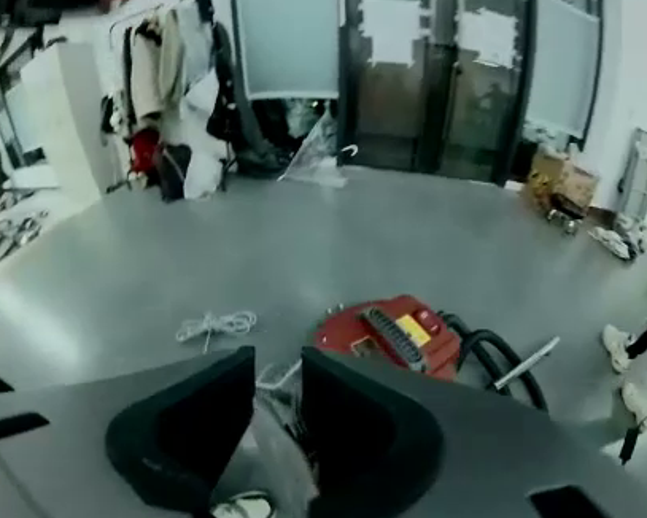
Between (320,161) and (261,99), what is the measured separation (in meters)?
0.93

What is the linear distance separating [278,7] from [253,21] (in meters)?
0.27

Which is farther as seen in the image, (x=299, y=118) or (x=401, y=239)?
(x=299, y=118)

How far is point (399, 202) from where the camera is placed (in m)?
1.82

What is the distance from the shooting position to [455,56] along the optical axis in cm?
160.3

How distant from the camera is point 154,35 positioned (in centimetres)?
105.2

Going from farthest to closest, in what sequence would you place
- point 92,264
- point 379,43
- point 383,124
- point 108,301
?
point 383,124 > point 379,43 > point 92,264 > point 108,301

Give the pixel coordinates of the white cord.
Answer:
(215,326)

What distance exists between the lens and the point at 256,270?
1.17m

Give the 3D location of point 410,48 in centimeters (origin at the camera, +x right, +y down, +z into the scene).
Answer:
(84.8, -175.3, 161.3)

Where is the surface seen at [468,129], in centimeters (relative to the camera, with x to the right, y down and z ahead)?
(144.8, -118.5, 202.6)

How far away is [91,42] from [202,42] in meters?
1.59

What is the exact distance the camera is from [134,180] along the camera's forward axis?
78.58 inches

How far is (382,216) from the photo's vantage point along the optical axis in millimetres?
1644

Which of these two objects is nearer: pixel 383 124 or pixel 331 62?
pixel 331 62

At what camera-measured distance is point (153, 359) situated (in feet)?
2.42

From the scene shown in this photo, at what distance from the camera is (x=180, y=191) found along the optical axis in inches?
65.43

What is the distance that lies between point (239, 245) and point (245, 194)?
68.8cm
